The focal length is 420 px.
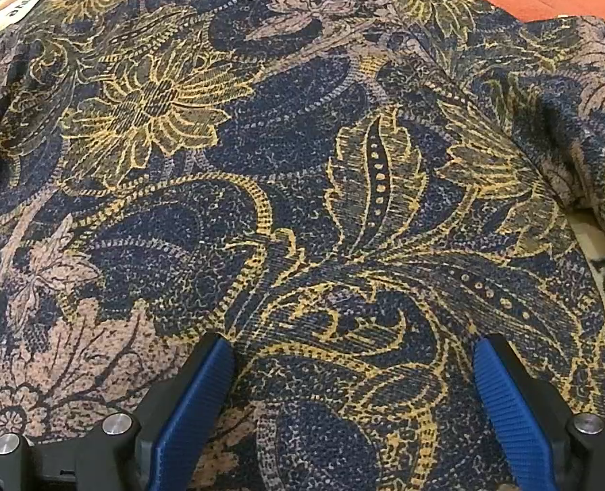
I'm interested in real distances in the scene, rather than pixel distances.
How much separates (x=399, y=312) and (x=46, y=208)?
0.15m

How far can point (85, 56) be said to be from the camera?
20.1 centimetres

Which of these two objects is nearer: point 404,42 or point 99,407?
point 99,407

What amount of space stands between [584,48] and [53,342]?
0.819 ft

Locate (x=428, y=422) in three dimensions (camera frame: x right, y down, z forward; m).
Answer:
(0.030, 0.044, 0.093)

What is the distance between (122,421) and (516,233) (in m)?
0.13

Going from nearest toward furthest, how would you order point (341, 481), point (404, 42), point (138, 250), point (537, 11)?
1. point (341, 481)
2. point (138, 250)
3. point (404, 42)
4. point (537, 11)

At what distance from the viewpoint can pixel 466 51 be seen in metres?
0.18

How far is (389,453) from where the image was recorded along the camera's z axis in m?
0.09

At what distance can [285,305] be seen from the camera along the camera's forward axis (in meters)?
0.12

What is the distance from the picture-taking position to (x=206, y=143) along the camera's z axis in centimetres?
15.8

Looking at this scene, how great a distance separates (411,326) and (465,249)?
3.2cm

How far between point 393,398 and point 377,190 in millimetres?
70

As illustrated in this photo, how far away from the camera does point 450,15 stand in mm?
192

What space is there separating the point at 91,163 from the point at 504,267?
0.17m

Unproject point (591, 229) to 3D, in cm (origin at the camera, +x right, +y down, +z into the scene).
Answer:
(12.0, -0.6, 14.3)

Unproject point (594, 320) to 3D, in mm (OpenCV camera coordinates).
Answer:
(92, 25, 107)

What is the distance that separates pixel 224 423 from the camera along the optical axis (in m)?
0.10

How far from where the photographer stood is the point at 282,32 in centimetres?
17.8

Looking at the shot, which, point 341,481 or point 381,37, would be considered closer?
point 341,481

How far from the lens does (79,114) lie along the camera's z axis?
0.18 m

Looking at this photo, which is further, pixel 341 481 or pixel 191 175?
pixel 191 175

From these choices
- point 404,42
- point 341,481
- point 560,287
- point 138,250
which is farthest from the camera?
point 404,42
